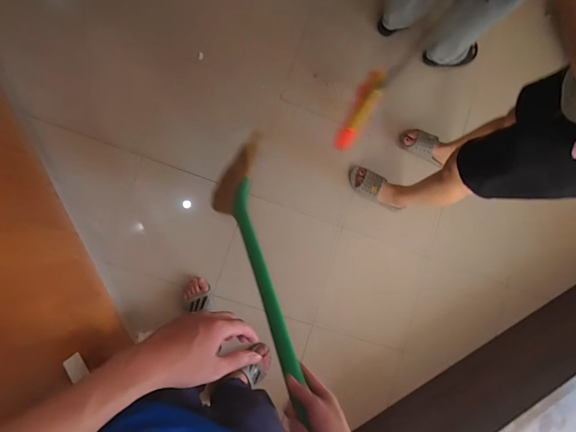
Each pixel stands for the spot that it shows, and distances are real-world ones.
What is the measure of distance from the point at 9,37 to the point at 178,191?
2.306 ft

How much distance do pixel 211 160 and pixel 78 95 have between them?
0.497m

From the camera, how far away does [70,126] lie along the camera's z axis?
4.012 feet

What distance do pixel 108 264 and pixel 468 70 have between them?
161.2 centimetres

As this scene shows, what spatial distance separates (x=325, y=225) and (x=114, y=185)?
2.566ft

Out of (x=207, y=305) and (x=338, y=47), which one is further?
(x=338, y=47)

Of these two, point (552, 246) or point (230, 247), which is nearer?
point (230, 247)

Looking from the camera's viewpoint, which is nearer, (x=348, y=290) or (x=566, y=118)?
(x=566, y=118)

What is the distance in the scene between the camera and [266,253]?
1361 millimetres

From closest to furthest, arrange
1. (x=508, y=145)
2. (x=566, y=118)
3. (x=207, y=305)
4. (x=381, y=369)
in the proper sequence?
(x=566, y=118) < (x=508, y=145) < (x=207, y=305) < (x=381, y=369)

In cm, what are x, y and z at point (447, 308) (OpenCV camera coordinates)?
(65.3, 37.8, 142.0)

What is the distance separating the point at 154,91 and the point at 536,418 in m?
1.617

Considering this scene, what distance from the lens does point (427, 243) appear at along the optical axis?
1.424m

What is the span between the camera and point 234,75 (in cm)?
125.7

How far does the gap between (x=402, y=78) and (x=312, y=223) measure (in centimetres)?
76.4

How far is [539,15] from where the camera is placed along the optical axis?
1.298m

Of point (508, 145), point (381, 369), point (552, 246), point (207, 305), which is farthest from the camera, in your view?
point (552, 246)

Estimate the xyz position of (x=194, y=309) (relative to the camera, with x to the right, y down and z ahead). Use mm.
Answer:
(-317, 320, 1182)

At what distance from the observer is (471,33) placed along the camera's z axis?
1243 millimetres

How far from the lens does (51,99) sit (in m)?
1.190

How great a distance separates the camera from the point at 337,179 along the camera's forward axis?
1.341 m

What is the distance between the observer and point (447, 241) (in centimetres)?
143.6

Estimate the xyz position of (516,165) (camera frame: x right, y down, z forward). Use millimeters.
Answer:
(481, -107, 732)
